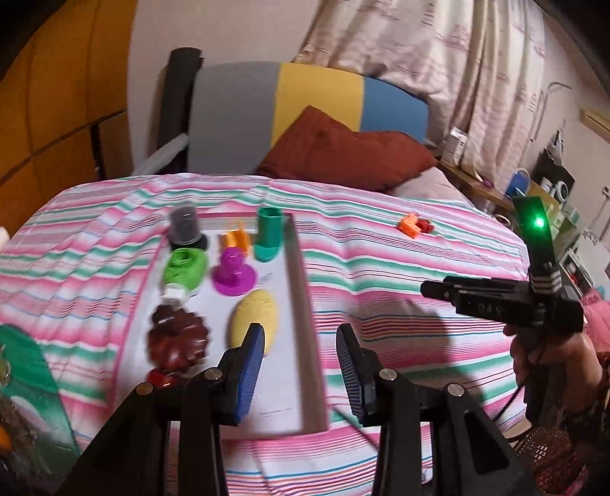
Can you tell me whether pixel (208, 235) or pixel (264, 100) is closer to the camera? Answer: pixel (208, 235)
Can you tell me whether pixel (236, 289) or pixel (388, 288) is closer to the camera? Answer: pixel (236, 289)
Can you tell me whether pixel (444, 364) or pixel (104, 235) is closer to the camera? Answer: pixel (444, 364)
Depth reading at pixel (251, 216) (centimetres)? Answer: about 34.4 cm
